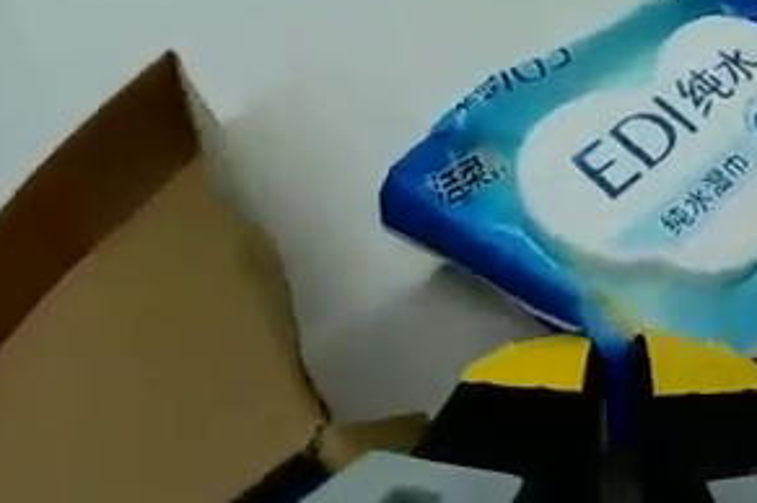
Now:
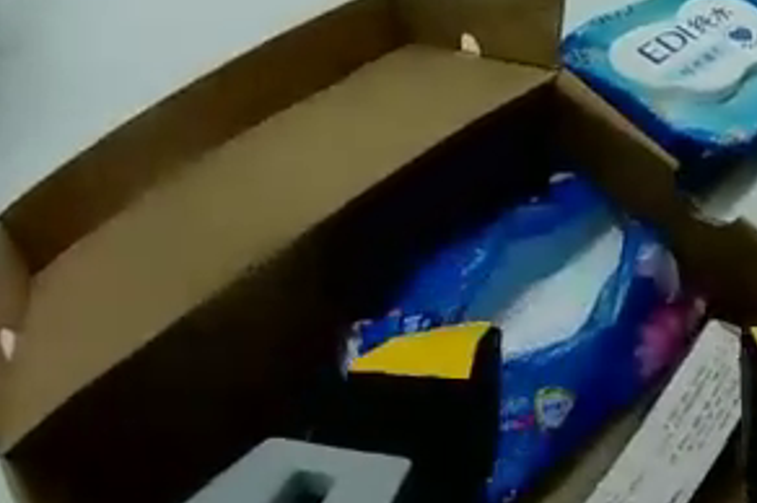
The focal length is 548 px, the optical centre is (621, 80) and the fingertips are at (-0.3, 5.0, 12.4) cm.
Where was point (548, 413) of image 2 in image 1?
out of view
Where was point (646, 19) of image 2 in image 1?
[595, 77]
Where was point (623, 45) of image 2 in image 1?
[546, 145]
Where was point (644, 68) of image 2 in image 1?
[588, 211]
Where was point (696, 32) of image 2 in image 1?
[693, 114]
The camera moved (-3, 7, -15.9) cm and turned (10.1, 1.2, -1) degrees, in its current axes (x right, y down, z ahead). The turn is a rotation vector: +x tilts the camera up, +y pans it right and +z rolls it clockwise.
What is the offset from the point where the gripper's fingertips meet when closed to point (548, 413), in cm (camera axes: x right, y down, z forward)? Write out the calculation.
In image 1: out of view, so can't triangulate
Depth by eye ≈ 15.8 cm
Right of the camera ≈ -2.5 cm
Down from the camera ≈ 11.2 cm
Offset = (right, down, depth) - fingertips = (-2.5, 11.2, 15.8) - (-0.3, 5.0, 12.4) = (-2.2, 6.2, 3.4) cm
Between the fingers? no
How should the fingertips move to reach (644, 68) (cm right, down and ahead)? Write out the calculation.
In image 1: (588, 211)
Lens distortion: small
Corrected for the turn = (588, 211) rotated by (-10.1, -1.2, 1) degrees = (571, 318)
Shift in y = 318 - 68 = 250 px
Pixels from centre = 318 - 80 = 238 px
Depth = (focal length * move down - pixels from centre * move ahead) / shift = (548 * 7 - 238 * (-15.9)) / 250 = (3836 - (-3784.2)) / 250 = 7620.2 / 250 = 30.5 cm
Right of the camera = (x - centre x) * depth / focal length = (644 - 621) * 30.5 / 548 = 1.3 cm
Down from the camera = (y - centre y) * depth / focal length = (68 - 80) * 30.5 / 548 = -0.7 cm
Offset = (right, down, depth) - fingertips = (1.3, -0.7, 30.5) - (-0.3, 5.0, 12.4) = (1.6, -5.7, 18.1) cm
Between the fingers? no
